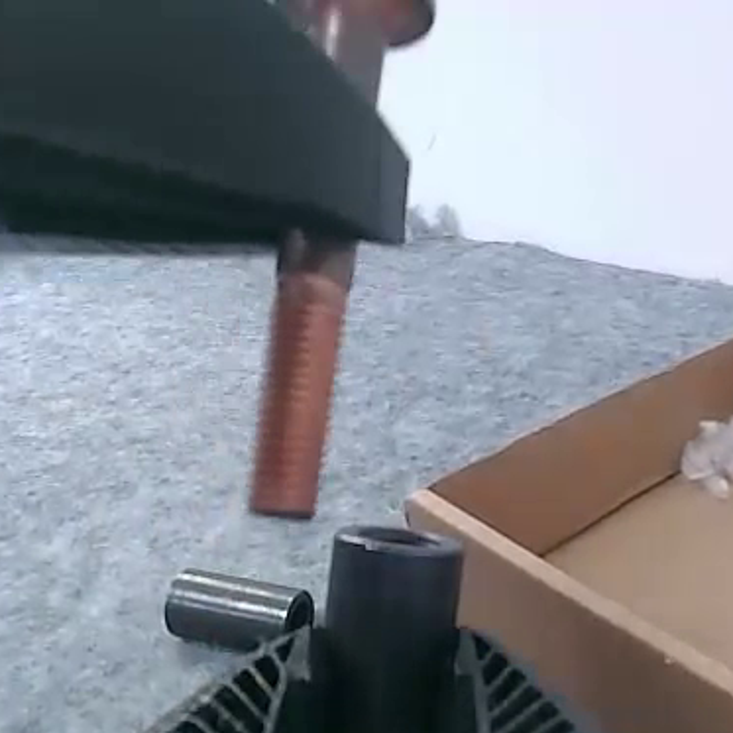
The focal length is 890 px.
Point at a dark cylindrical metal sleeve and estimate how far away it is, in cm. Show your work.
Pixel: (236, 614)
Edges: (232, 649), (244, 580)
Apparent size = sqrt((244 - 232)**2 + (649 - 580)**2) = 70 px
Real size ~ 1.6 cm
Depth = focal length * real size / apparent size = 890 * 1.6 / 70 = 20.3 cm
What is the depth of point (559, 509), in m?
0.235
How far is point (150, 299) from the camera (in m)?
0.406
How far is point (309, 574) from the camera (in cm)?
24.1
